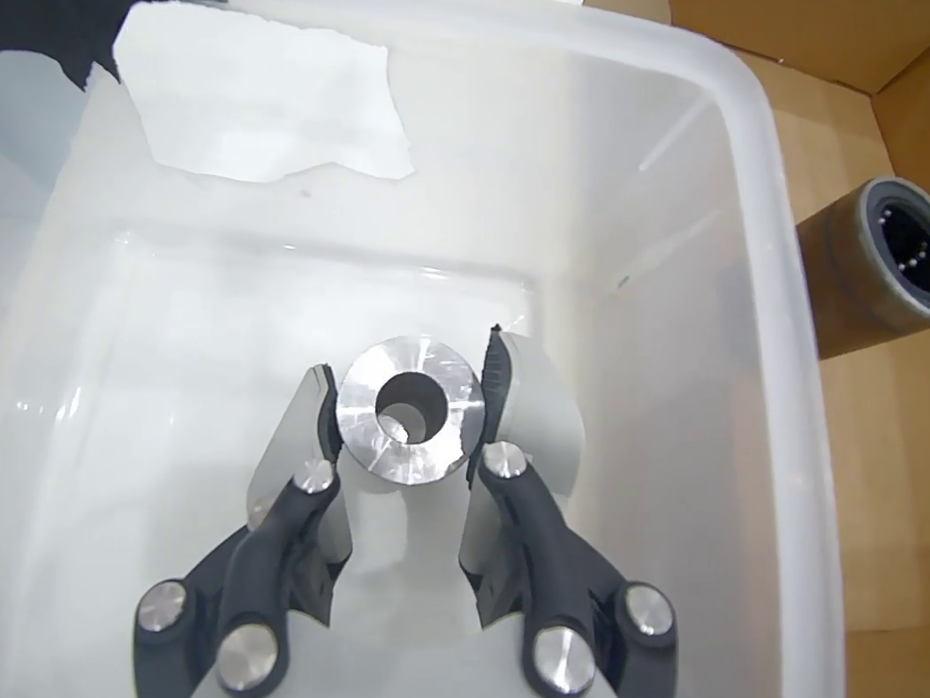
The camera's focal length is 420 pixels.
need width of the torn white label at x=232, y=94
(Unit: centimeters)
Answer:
7.0 centimeters
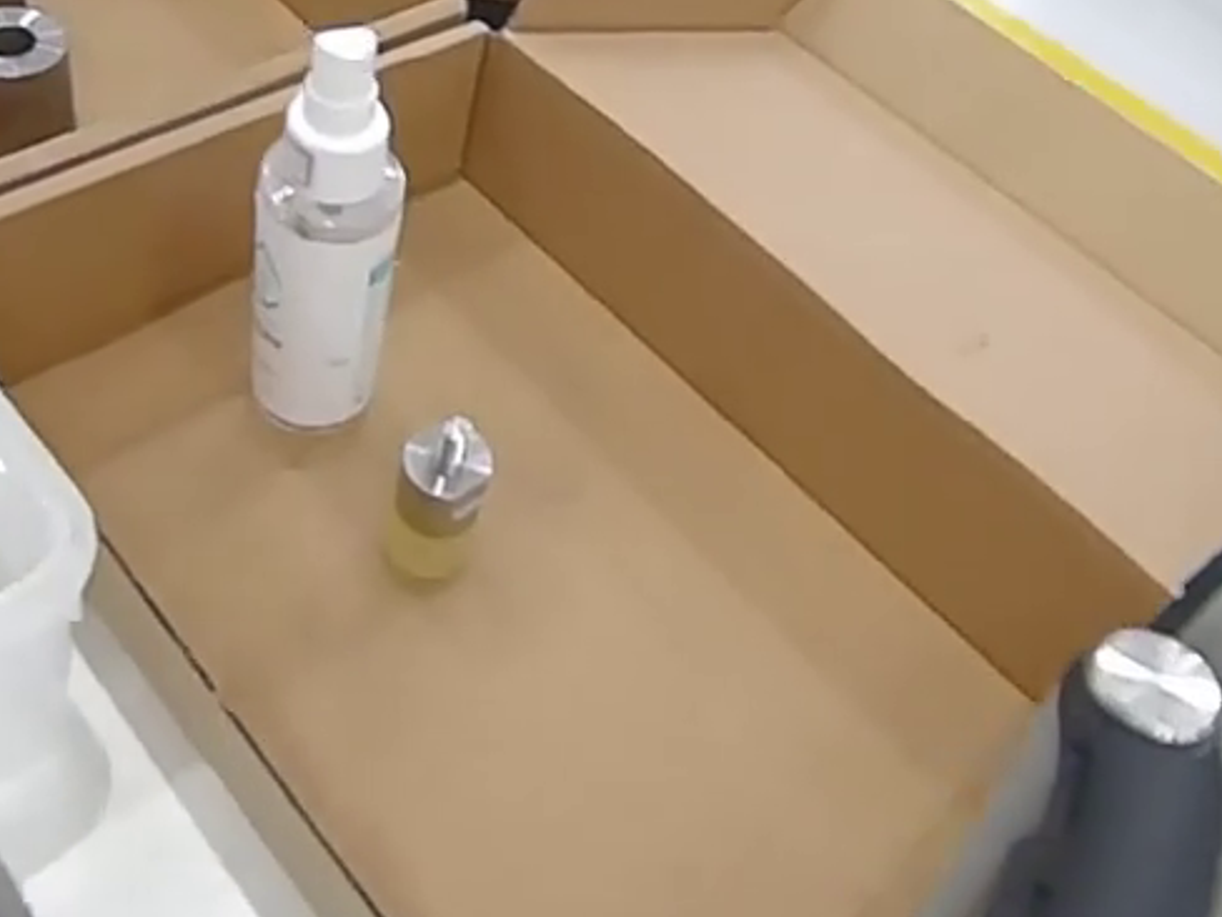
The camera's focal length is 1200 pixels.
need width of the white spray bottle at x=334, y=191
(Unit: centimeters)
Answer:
3.9 centimeters
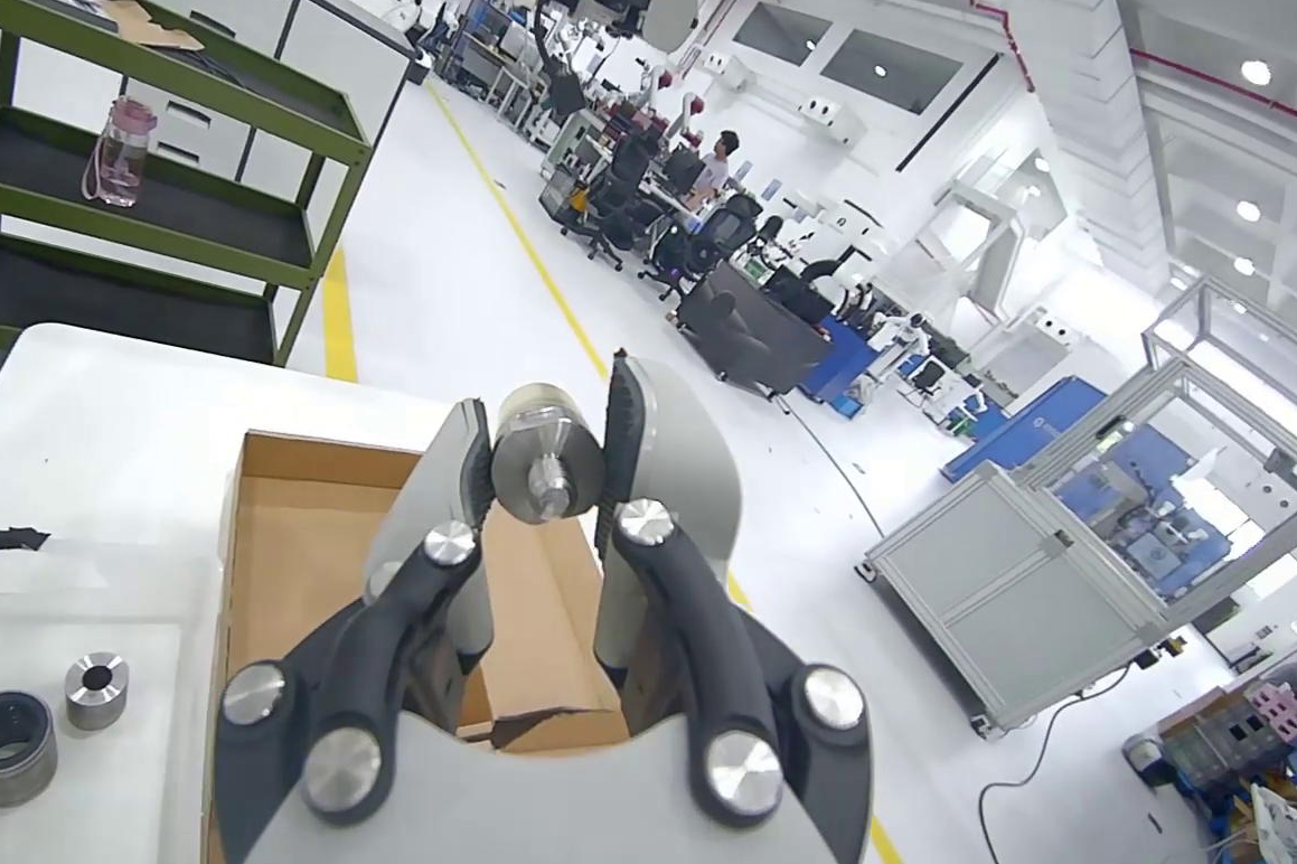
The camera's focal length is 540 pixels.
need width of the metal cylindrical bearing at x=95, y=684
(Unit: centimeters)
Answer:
3.8 centimeters
